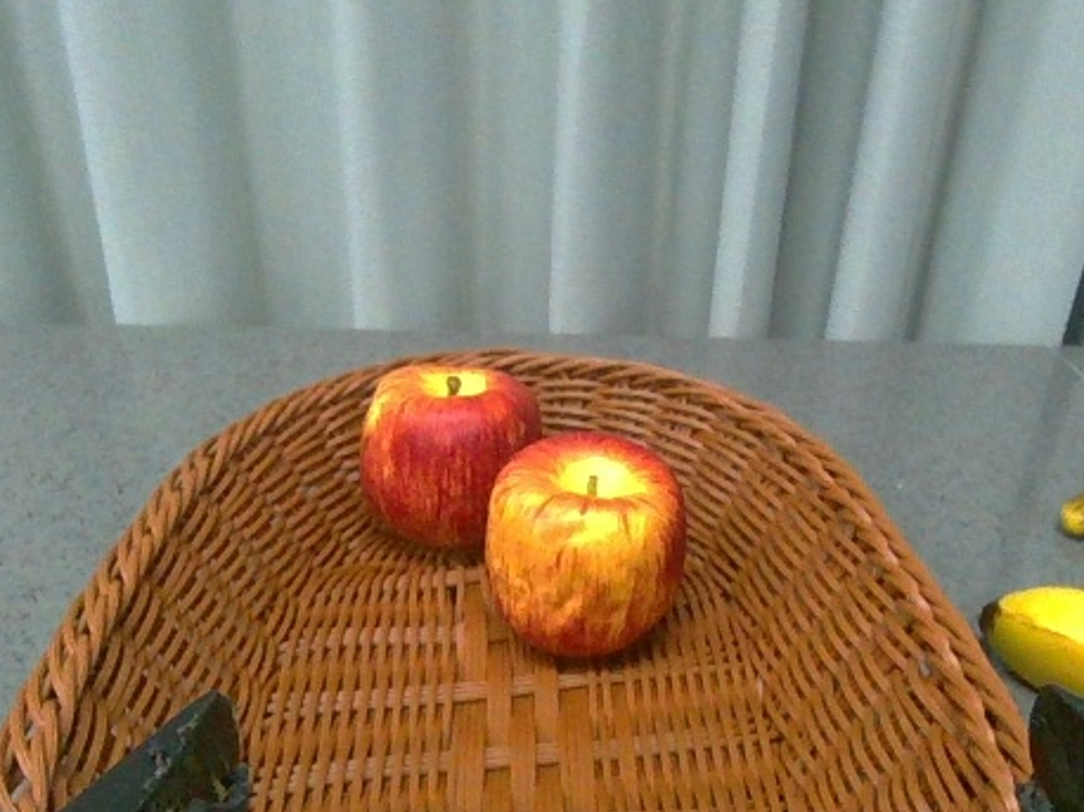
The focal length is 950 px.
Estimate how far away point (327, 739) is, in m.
0.289
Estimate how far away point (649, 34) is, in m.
0.570
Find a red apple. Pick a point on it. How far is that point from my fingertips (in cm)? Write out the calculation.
Where the fingertips would meet: pixel (614, 703), depth ≈ 10.2 cm
Red apple: pixel (588, 507), depth ≈ 29.2 cm
Forward = object depth − fingertip depth = 29.2 − 10.2 = 19.0 cm
Right of the fingertips ≈ 0.9 cm
Down from the fingertips ≈ -2.0 cm
Total distance = √(forward² + right² + down²) = √(19.0² + 0.9² + (-2.0)²) = 19.1 cm
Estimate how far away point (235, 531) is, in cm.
33.2
